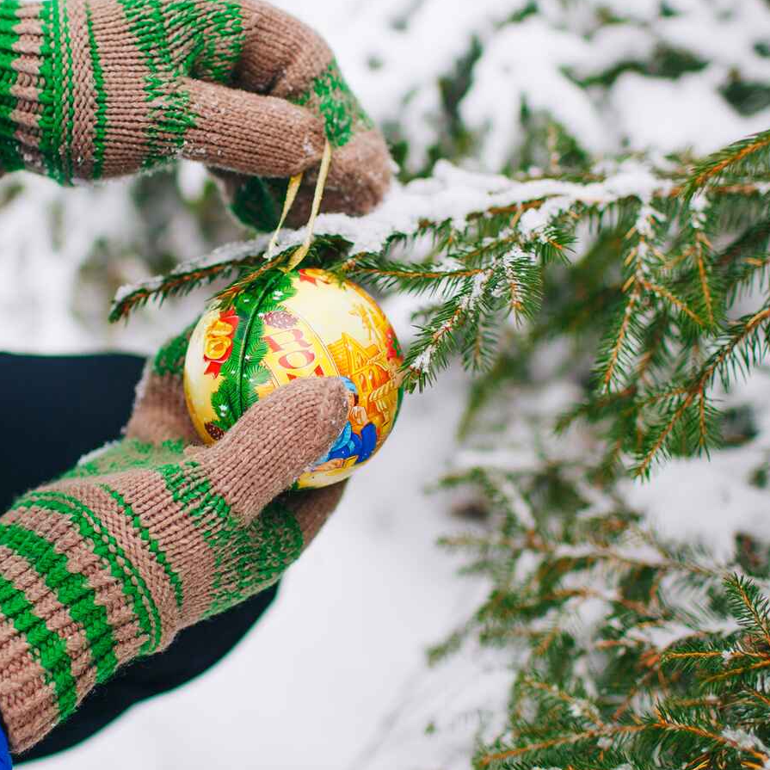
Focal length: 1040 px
the gold christmas ornament seen at (292,352) how wide
(in inches) Format: JSON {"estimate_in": 3.4}
What does the ornament hanging loop seen at (311,218) measure across? (in inches) Format: JSON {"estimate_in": 0.5}
How far into the scene is the ornament hanging loop seen at (311,218), counting from the camera? (in inches) Format: JSON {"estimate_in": 17.5}
What's the depth to the green and tan striped mitten seen at (131,95)? (in inches) Format: JSON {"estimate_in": 16.9}
